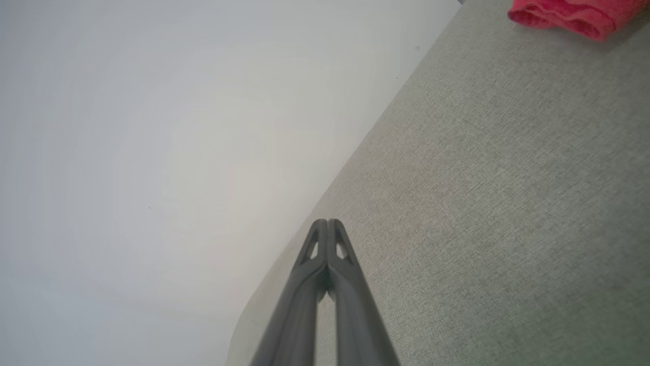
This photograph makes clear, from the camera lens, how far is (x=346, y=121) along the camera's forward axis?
0.533m

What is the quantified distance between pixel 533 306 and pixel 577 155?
8.2 centimetres

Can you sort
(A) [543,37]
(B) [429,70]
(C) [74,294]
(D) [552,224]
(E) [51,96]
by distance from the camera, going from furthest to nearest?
(C) [74,294], (E) [51,96], (B) [429,70], (A) [543,37], (D) [552,224]

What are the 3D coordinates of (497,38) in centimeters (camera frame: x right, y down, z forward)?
(15.7, -13.2, 22.1)

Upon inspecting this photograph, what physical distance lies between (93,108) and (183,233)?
1.065 ft

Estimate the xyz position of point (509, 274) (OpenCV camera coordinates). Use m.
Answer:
(0.102, 0.050, 0.137)

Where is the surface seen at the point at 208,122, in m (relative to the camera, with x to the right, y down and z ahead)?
(-0.231, -0.123, 0.499)

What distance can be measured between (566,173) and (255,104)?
1.557 feet

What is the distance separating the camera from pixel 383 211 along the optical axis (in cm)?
25.6

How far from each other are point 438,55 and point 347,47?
220mm

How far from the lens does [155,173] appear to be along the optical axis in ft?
1.766

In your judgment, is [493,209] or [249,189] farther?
[249,189]

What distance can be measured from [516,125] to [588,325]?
12.1 cm

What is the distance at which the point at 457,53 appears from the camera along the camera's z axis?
270 millimetres

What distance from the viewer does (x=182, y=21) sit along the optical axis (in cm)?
41.9

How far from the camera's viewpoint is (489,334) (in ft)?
0.444

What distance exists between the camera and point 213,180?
559 mm

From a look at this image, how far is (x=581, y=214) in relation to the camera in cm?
11.9

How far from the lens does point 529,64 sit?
0.179 m

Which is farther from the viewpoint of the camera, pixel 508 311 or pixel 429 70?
pixel 429 70

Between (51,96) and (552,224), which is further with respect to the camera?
(51,96)

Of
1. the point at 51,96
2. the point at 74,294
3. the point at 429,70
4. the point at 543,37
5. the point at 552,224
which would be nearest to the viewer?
the point at 552,224

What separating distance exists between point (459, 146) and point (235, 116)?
0.424 meters
